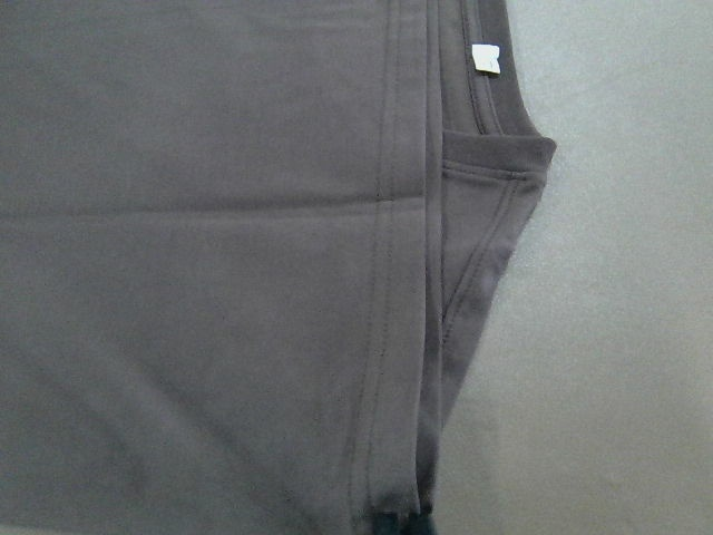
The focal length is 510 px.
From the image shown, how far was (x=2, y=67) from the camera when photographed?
10.52 inches

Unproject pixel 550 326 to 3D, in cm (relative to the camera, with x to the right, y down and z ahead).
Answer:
(7.3, 2.3, 19.6)

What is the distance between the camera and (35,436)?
18.4cm

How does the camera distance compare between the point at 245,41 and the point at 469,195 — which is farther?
the point at 245,41

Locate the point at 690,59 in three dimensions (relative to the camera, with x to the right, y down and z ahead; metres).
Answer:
(0.165, -0.103, 0.255)

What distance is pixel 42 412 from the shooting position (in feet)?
0.614

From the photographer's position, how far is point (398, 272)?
20.7cm

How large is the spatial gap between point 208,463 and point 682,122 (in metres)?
0.250

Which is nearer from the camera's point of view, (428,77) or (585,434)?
(585,434)

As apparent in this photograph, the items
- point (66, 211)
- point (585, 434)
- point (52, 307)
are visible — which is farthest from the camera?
point (66, 211)

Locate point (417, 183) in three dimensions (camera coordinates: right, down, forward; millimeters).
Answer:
(26, -36, 226)

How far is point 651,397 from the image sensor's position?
0.601 feet

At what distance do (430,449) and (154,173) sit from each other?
16.7 centimetres

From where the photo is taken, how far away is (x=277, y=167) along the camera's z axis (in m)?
0.232

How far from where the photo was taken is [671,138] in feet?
0.767

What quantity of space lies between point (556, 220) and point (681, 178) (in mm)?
61

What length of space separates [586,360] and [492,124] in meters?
0.114

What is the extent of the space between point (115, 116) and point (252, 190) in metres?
0.084

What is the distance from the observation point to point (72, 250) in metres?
0.216

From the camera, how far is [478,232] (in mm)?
215

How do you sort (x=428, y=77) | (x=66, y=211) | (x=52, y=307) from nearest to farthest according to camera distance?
(x=52, y=307), (x=66, y=211), (x=428, y=77)

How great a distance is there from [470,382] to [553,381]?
0.030 metres
